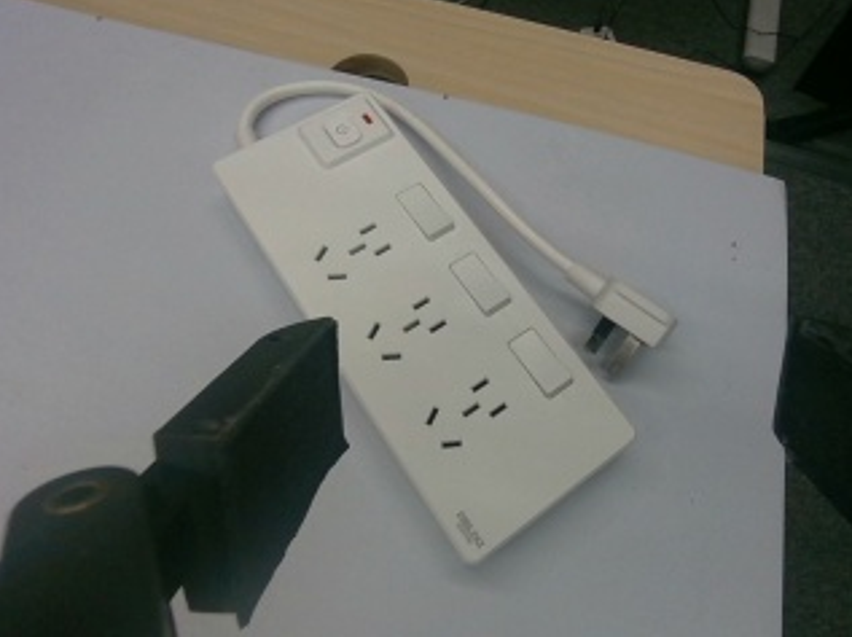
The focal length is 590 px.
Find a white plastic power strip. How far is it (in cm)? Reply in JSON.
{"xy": [503, 426], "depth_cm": 23.5}
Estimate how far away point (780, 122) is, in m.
1.087
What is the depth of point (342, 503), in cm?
24.1
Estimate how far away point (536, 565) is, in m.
0.239
